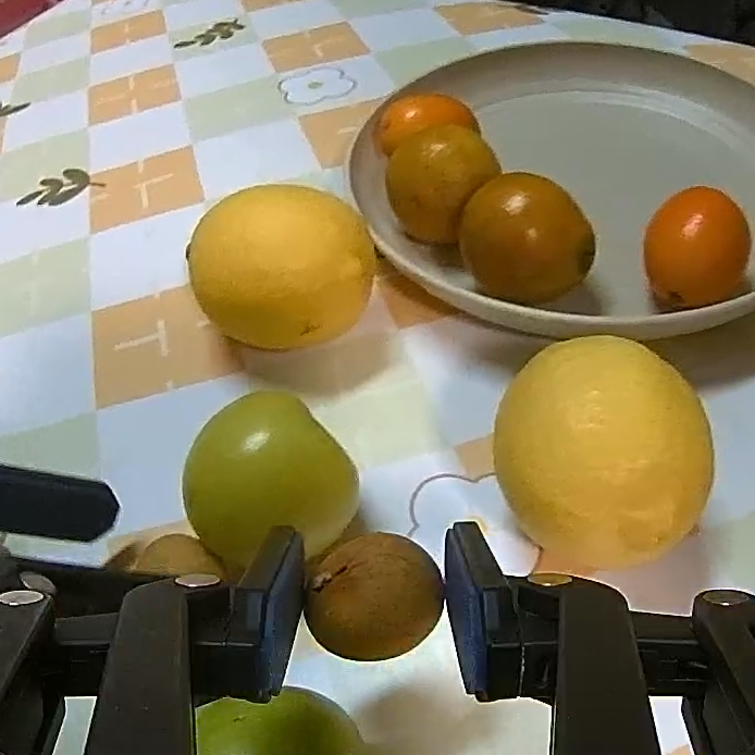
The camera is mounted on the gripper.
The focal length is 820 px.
Input: Suppose the green apple at x=262, y=466 was accidentally set down in the large yellow fruit at x=602, y=431's spot. To return it, should it go left or right in this view?
[a] left
[b] right
Output: a
Input: A person stands across from the camera looking straight at it. To that person, is the large yellow fruit at x=602, y=431 on the left or right side of the green apple at x=262, y=466?
[a] left
[b] right
Output: a
Input: After the wrist spins the camera 180 degrees about its viewing axis, where does the beige plate at x=626, y=126 appear, right or left?
[a] left
[b] right
Output: a
